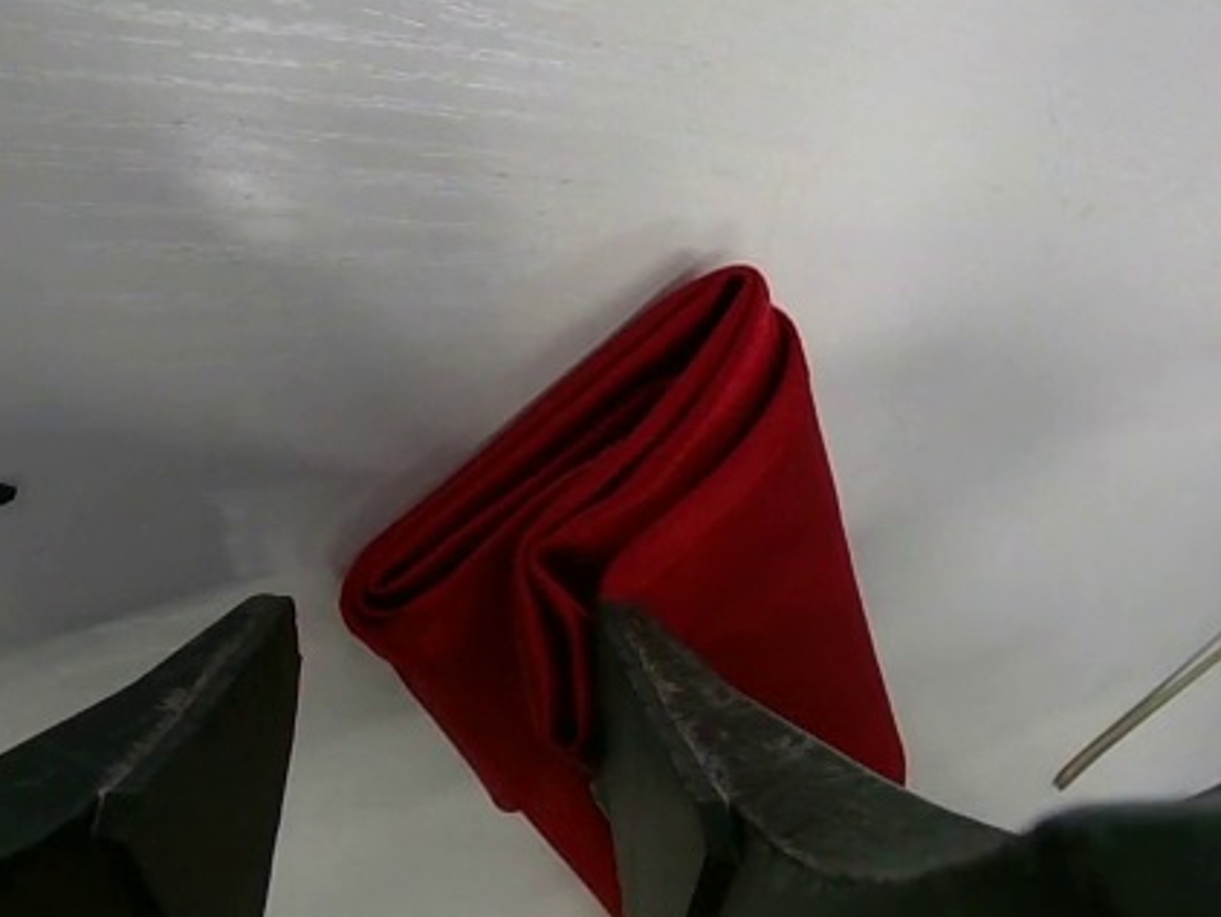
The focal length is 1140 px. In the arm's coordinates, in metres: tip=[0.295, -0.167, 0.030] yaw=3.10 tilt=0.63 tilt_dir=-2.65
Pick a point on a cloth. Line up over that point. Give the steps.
Cloth: pixel (664, 478)
Going straight down, the gripper lands at: (371, 537)
Offset right in the image ≈ 0.042 m
Offset up in the image ≈ 0.004 m
Image right, in the arm's axes = (cos(yaw), sin(yaw)) = (cos(3.10), sin(3.10)) = (-0.999, 0.042)
Image up, in the arm's axes = (-sin(yaw), cos(yaw)) = (-0.042, -0.999)
Move = offset right × image right + offset up × image up = 0.042 × (-0.999, 0.042) + 0.004 × (-0.042, -0.999) = (-0.042, -0.002) m
New position = tip + move = (0.295, -0.167) + (-0.042, -0.002) = (0.253, -0.169) m
Distance to move = √((-0.042)² + (-0.002)²) = 0.042 m
Lined up before the move (within 0.02 m)? 0.042 ≥ 0.02, so no
